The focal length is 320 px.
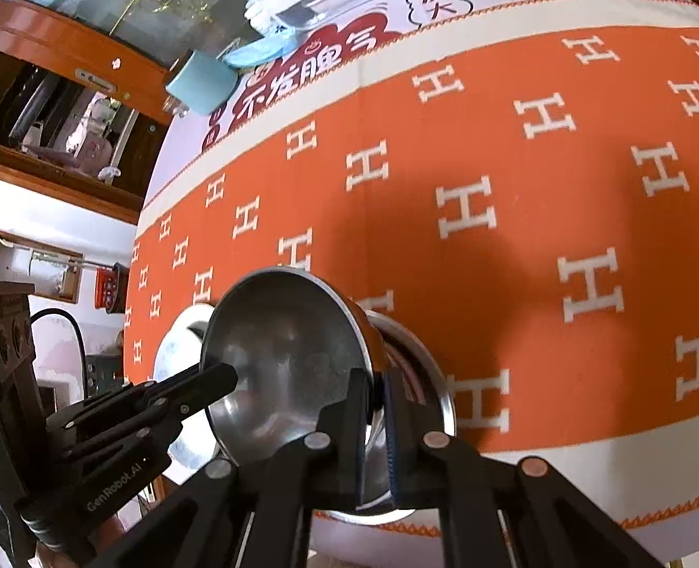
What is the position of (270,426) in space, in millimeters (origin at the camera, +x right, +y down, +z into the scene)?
(-44, 76, 157)

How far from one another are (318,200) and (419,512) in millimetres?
307

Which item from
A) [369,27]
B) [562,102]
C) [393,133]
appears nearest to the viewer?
[562,102]

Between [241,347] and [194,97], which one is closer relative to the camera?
[241,347]

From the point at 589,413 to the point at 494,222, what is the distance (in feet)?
0.52

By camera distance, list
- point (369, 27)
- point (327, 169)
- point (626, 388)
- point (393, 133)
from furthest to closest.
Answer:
point (369, 27) → point (327, 169) → point (393, 133) → point (626, 388)

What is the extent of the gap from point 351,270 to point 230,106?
467mm

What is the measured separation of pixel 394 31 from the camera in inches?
13.00

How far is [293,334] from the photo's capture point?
16.5cm

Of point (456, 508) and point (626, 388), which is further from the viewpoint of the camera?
point (626, 388)

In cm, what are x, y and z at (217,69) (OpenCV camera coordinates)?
(-26.6, -42.1, 48.6)

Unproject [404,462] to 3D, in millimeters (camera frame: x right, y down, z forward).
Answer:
(13, 44, 70)

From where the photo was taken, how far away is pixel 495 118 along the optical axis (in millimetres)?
233

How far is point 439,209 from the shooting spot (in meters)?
0.25

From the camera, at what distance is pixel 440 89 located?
10.65 inches

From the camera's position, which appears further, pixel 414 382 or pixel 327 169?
pixel 327 169

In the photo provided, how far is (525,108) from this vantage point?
219mm

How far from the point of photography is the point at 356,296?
27.5cm

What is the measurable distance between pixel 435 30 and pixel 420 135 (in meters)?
0.18

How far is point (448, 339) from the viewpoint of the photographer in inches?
8.80

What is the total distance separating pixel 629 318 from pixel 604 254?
1.89 inches

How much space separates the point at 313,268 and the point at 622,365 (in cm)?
27.6

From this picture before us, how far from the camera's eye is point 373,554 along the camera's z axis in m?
0.21
